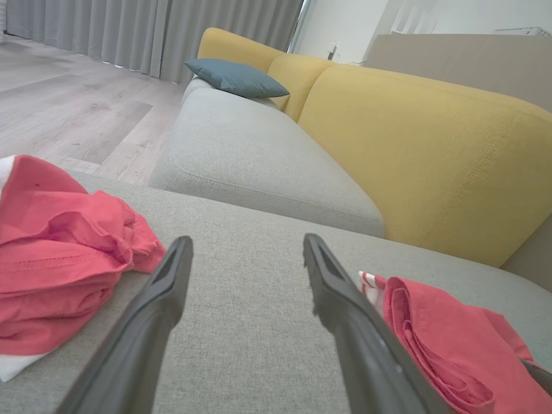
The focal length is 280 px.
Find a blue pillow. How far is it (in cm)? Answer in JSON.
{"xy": [232, 76], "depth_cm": 150.7}
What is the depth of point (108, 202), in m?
0.223
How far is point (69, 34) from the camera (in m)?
2.960
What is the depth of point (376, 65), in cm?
152.0
